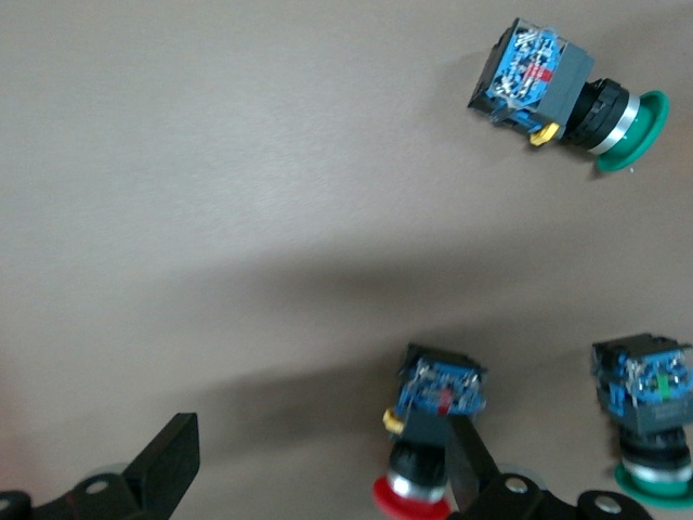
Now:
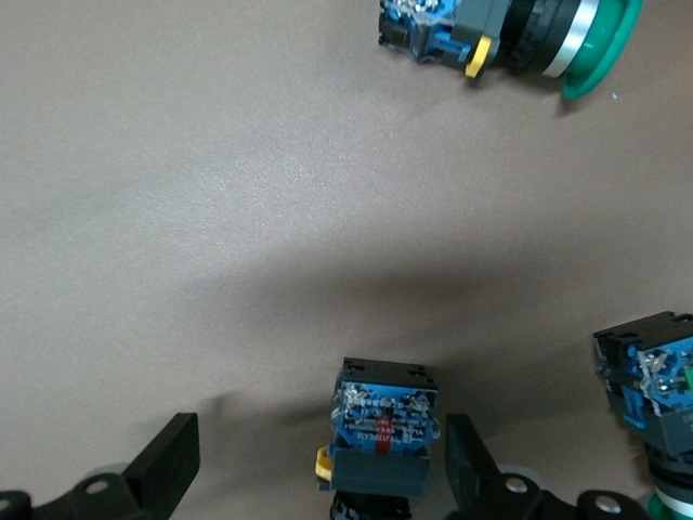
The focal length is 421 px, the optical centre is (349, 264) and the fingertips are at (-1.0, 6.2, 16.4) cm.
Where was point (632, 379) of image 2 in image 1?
[619, 379]
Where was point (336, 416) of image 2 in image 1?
[410, 387]
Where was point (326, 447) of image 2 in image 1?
[393, 409]
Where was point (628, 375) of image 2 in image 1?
[616, 376]
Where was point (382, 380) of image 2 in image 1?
[447, 363]
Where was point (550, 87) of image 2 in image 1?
[588, 157]
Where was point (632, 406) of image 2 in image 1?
[616, 399]
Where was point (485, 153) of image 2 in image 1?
[529, 197]
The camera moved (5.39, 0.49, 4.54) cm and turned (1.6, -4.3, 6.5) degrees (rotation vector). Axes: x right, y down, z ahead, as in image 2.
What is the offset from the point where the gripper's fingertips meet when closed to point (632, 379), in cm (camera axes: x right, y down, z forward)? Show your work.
Same point in image 1: (619, 379)
Lens distortion: small
Corrected for the turn = (619, 379) rotated by (-1.6, 4.3, -6.5) degrees = (681, 363)
Shift in x = 681 − 632 = 49 px
Pixels from centre = 681 − 349 = 332 px
Depth = (focal length × move right − pixels from centre × move ahead) ÷ shift = (421 × 5.39 − 332 × 4.54) ÷ 49 = (2269.19 − 1507.28) ÷ 49 = 761.91 ÷ 49 = 15.5 cm
Right of the camera = (x − centre x) × depth ÷ focal length = (632 − 349) × 15.5 ÷ 421 = 10.4 cm
Down from the camera = (y − centre y) × depth ÷ focal length = (379 − 264) × 15.5 ÷ 421 = 4.2 cm
Offset = (right, down, depth) − fingertips = (10.4, 4.2, 15.5) − (-1.0, 6.2, 16.4) = (11.4, -2.0, -0.9) cm
Would the fingertips close on that exact spot? no
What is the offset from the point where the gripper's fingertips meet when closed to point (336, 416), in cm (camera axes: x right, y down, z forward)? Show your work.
Same point in image 1: (410, 387)
Lens distortion: small
Corrected for the turn = (410, 387) rotated by (-1.6, 4.3, -6.5) degrees = (458, 392)
Shift in x = 458 − 336 = 122 px
Pixels from centre = 458 − 349 = 109 px
Depth = (focal length × move right − pixels from centre × move ahead) ÷ shift = (421 × 5.39 − 109 × 4.54) ÷ 122 = (2269.19 − 494.86) ÷ 122 = 1774.33 ÷ 122 = 14.5 cm
Right of the camera = (x − centre x) × depth ÷ focal length = (336 − 349) × 14.5 ÷ 421 = -0.4 cm
Down from the camera = (y − centre y) × depth ÷ focal length = (416 − 264) × 14.5 ÷ 421 = 5.2 cm
Offset = (right, down, depth) − fingertips = (-0.4, 5.2, 14.5) − (-1.0, 6.2, 16.4) = (0.6, -1.0, -1.9) cm
Would the fingertips close on that exact spot? maybe
